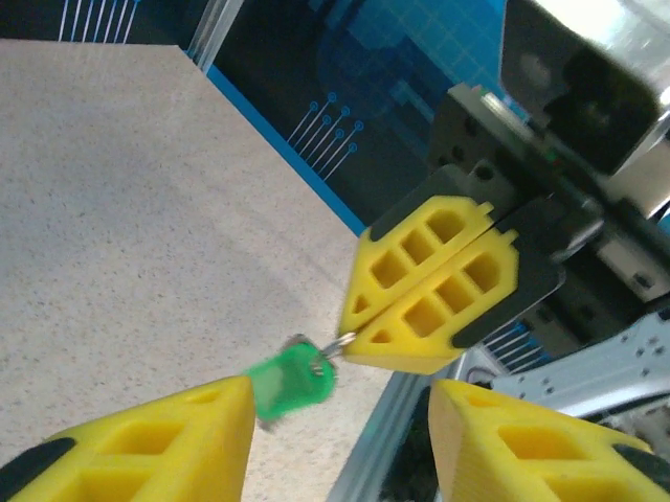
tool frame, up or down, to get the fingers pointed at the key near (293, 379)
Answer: down
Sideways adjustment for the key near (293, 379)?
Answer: 0.6 inches left
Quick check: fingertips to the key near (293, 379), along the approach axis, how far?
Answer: about 1.5 inches
